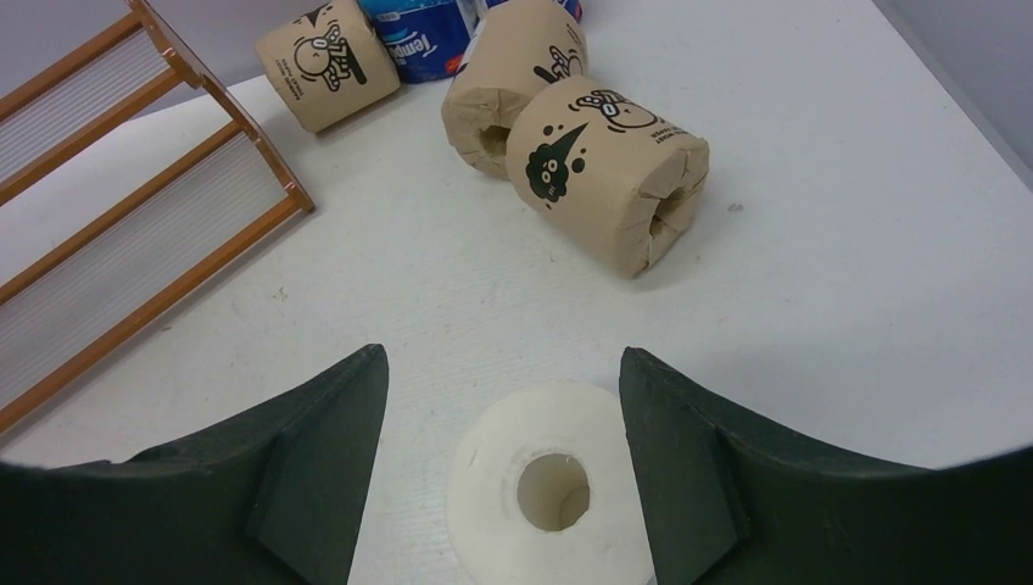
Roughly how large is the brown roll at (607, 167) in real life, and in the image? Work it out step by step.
Actual size ≈ 14.4 cm
Opposite edges: (525, 108), (688, 225)
Size in pixels = √((688 − 525)² + (225 − 108)²) = 201 px
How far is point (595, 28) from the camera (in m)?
0.547
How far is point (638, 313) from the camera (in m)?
0.386
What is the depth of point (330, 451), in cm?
10.1
